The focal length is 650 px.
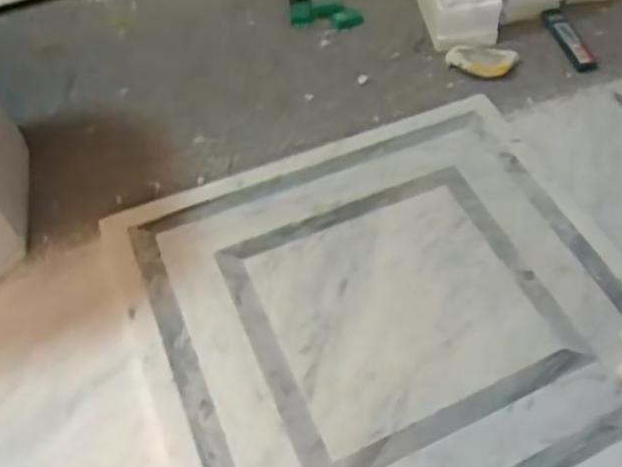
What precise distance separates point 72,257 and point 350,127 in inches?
11.84

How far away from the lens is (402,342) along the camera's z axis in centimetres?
51.8

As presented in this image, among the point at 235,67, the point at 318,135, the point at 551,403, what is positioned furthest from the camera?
the point at 235,67

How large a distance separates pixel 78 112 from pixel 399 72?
0.360 meters

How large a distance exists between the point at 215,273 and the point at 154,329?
0.224 feet

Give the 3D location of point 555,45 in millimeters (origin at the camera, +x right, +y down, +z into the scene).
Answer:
(304, -236, 773)

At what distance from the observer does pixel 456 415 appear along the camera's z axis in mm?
466

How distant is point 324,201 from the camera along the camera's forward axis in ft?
2.020

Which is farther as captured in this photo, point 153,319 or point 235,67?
point 235,67

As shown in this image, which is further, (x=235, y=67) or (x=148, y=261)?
(x=235, y=67)

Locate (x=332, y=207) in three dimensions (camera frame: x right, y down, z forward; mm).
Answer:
(22, -24, 612)

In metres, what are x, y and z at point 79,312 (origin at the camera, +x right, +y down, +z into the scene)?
(-0.185, 0.065, 0.577)

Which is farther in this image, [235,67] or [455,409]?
[235,67]

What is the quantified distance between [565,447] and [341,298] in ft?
0.702

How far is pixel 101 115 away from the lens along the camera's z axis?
2.536 ft

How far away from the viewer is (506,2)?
0.779 meters

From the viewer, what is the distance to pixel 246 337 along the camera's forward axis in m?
0.534

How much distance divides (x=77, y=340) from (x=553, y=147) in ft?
1.521

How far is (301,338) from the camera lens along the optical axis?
526 millimetres

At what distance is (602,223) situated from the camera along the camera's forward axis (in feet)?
1.859

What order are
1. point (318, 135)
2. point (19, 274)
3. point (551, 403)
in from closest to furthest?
point (551, 403), point (19, 274), point (318, 135)

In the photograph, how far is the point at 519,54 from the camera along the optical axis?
2.472 feet

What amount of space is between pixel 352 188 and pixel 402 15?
0.361 metres
